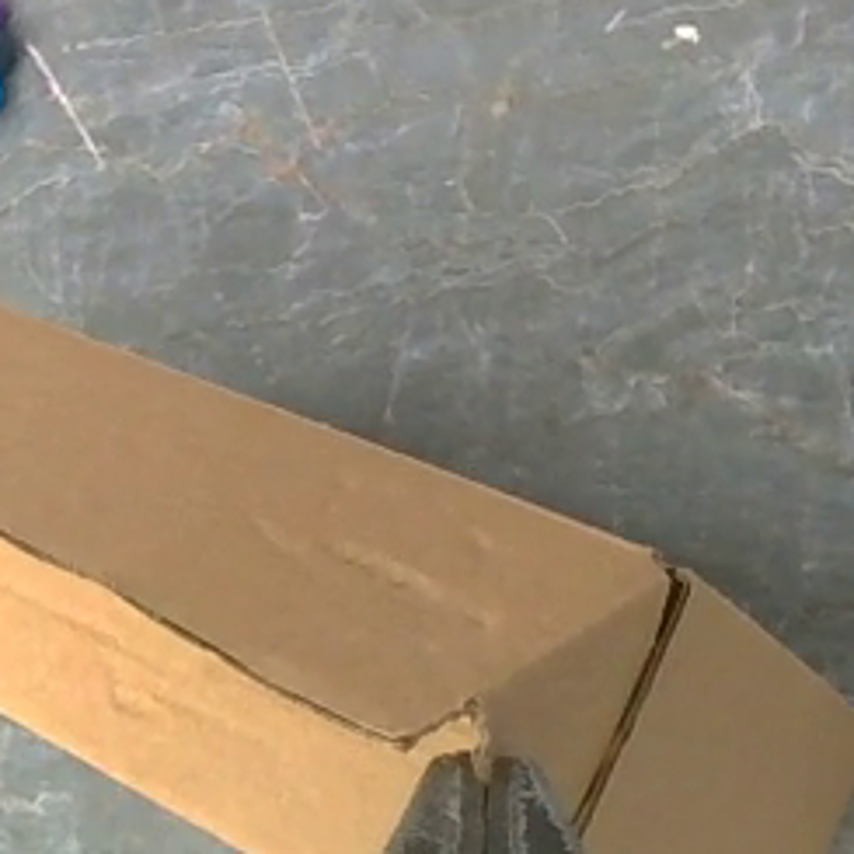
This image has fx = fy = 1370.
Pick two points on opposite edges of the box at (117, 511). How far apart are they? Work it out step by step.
True size ≈ 6.0 cm
Opposite edges: (35, 730), (170, 371)
Size in the image = √((170 − 35)² + (730 − 371)²) = 384 px
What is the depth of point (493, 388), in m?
0.40
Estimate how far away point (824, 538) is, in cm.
35.2
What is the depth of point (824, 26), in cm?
37.0
